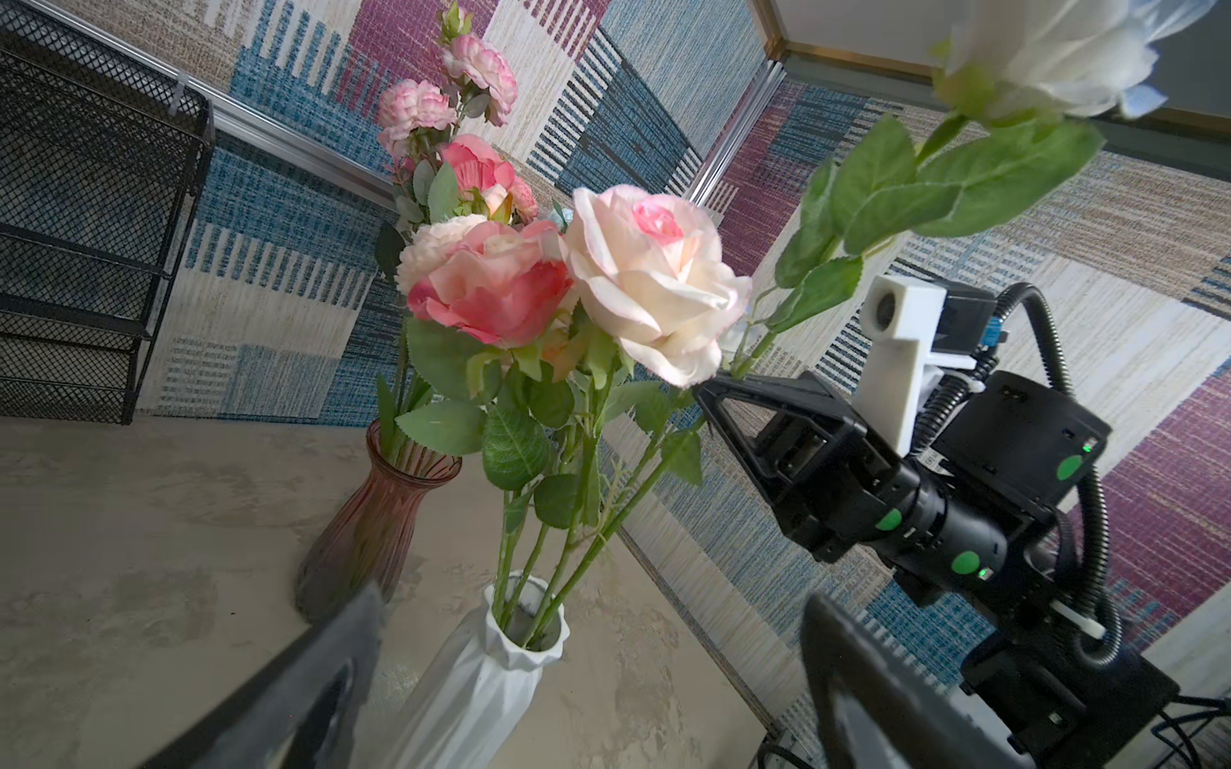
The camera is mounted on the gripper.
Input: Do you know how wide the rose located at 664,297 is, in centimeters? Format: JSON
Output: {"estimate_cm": 7.0}
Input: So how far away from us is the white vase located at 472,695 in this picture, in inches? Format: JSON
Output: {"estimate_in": 11.8}
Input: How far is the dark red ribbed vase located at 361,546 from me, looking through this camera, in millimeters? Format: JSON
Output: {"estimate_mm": 440}
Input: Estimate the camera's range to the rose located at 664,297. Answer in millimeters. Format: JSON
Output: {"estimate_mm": 149}
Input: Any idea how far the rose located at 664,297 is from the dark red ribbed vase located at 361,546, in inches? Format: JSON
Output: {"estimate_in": 17.1}
